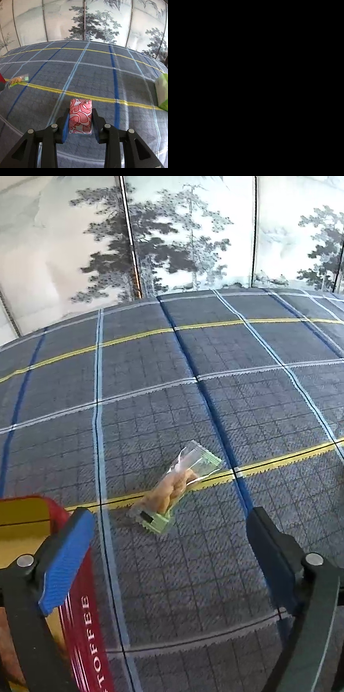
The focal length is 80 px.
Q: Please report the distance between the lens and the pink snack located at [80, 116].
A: 0.096 meters
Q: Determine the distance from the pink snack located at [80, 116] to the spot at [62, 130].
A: 0.035 meters
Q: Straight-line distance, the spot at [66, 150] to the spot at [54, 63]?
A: 0.225 meters
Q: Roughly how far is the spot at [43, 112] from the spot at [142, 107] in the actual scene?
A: 0.195 meters
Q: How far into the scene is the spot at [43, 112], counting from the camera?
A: 0.121 meters
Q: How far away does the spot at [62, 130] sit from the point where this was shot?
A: 0.066 meters
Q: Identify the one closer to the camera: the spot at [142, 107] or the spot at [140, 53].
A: The spot at [142, 107]
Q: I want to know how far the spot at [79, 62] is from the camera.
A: 0.230 meters
